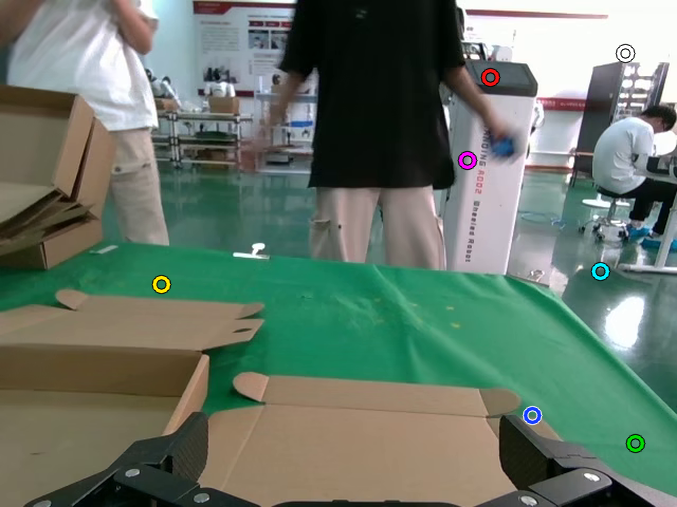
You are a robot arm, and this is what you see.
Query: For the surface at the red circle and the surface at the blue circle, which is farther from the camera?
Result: I'd go with the surface at the red circle.
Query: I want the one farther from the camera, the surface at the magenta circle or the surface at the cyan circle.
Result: The more distant is the surface at the cyan circle.
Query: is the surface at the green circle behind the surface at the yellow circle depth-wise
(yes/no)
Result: No.
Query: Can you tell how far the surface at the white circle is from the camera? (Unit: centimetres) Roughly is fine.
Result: Around 514cm.
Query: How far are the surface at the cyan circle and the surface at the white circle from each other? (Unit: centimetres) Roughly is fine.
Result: They're about 404cm apart.
